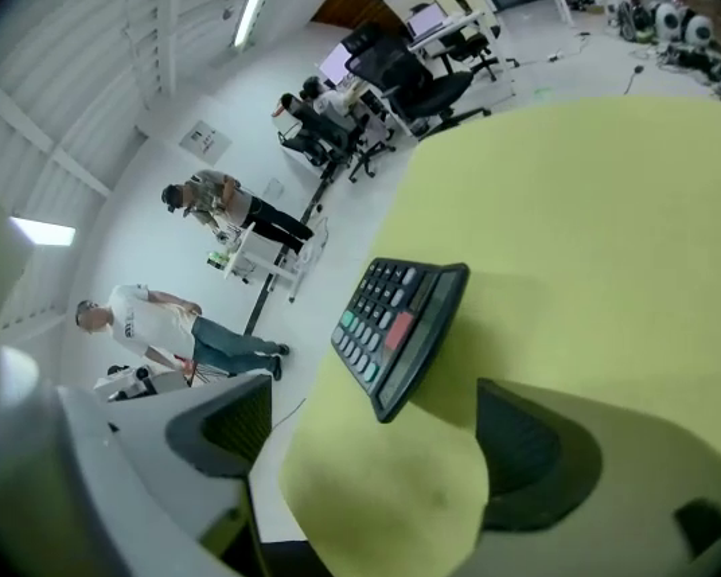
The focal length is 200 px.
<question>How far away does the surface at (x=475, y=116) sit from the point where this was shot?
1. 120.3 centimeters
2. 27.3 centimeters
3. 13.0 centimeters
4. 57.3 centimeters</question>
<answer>1</answer>
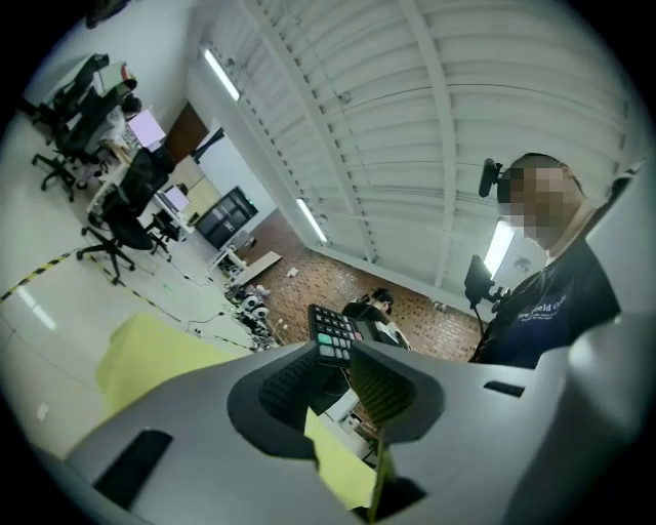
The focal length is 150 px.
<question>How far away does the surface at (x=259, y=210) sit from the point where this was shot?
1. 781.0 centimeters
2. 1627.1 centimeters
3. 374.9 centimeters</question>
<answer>1</answer>
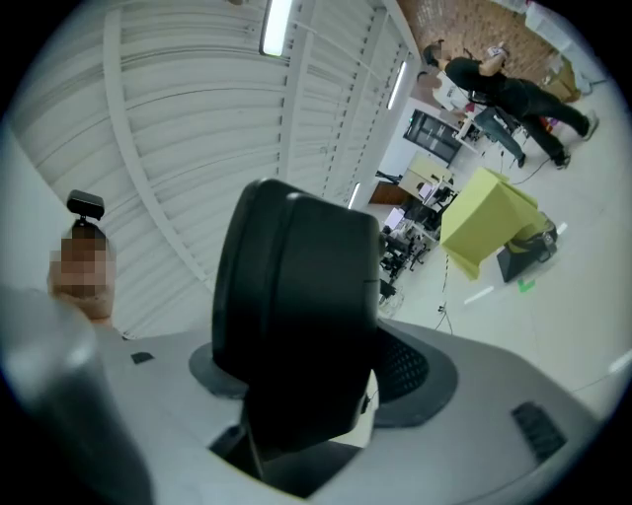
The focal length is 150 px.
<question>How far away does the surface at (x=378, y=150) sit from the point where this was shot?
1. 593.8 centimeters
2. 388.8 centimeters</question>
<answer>2</answer>
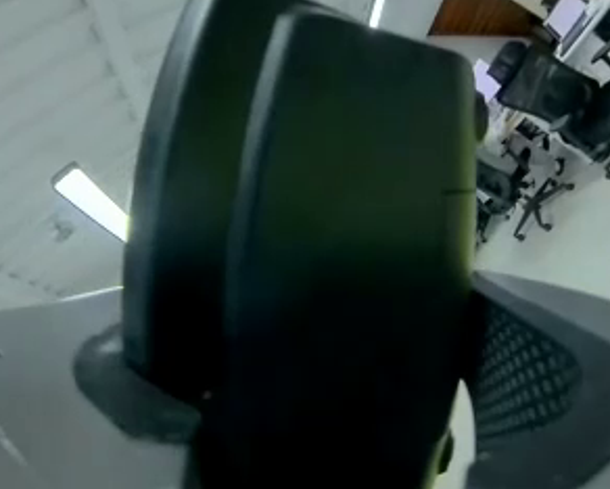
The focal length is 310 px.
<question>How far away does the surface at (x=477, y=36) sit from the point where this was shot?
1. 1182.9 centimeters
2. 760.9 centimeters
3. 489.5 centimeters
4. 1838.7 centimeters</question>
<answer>3</answer>
